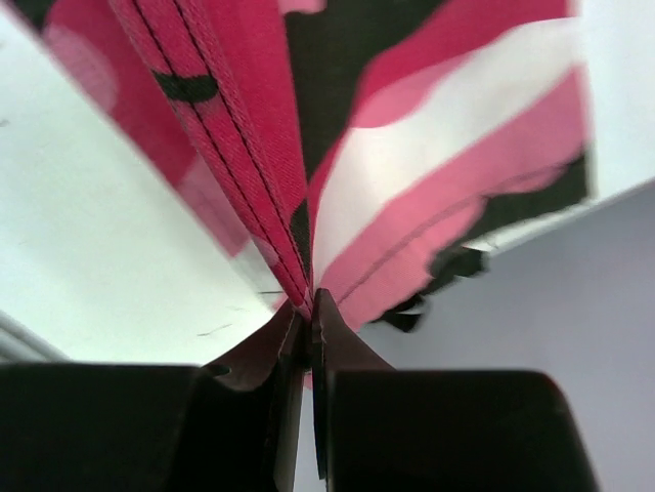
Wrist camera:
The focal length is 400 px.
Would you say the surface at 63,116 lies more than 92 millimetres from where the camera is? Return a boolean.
true
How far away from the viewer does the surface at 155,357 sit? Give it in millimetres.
259 millimetres, roughly.
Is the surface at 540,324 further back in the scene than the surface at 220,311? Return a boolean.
true
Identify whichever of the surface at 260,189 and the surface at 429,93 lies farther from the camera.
The surface at 429,93, by depth.
